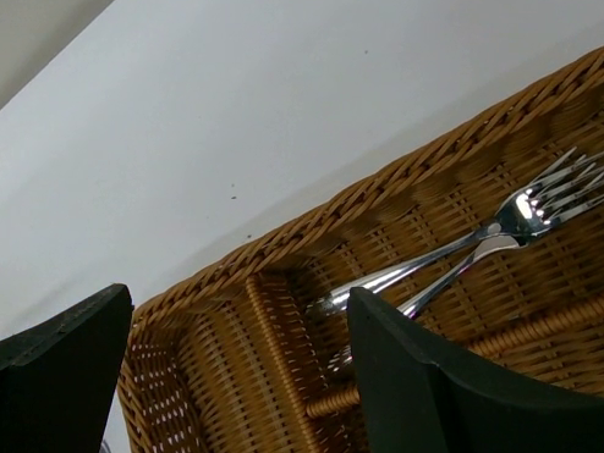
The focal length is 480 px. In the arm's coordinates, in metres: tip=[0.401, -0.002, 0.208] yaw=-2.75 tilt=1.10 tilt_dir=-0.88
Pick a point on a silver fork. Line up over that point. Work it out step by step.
Silver fork: pixel (517, 216)
Where the gripper would land: (395, 300)
Error right in the image ~ 0.073 m
Error up in the image ~ 0.046 m
Image right, in the arm's axes = (cos(yaw), sin(yaw)) = (cos(-2.75), sin(-2.75)) = (-0.924, -0.382)
Image up, in the arm's axes = (-sin(yaw), cos(yaw)) = (0.382, -0.924)
Move = error right * image right + error up * image up = 0.073 * (-0.924, -0.382) + 0.046 * (0.382, -0.924) = (-0.050, -0.070) m
Target = tip + move = (0.401, -0.002) + (-0.050, -0.070) = (0.351, -0.072) m
Length of the move = sqrt((-0.050)**2 + (-0.070)**2) = 0.086 m
Lined up to begin with (within 0.02 m)? 0.086 >= 0.02, so no
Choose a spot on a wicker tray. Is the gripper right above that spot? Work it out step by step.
Wicker tray: pixel (248, 442)
Where the gripper would land: (395, 300)
Error right in the image ~ -0.107 m
Error up in the image ~ -0.101 m
Image right, in the arm's axes = (cos(yaw), sin(yaw)) = (cos(-2.75), sin(-2.75)) = (-0.924, -0.382)
Image up, in the arm's axes = (-sin(yaw), cos(yaw)) = (0.382, -0.924)
Move = error right * image right + error up * image up = -0.107 * (-0.924, -0.382) + (-0.101) * (0.382, -0.924) = (0.060, 0.134) m
Target = tip + move = (0.401, -0.002) + (0.060, 0.134) = (0.461, 0.132) m
Length of the move = sqrt(0.060**2 + 0.134**2) = 0.147 m
Lined up (within 0.02 m)? 0.147 >= 0.02, so no
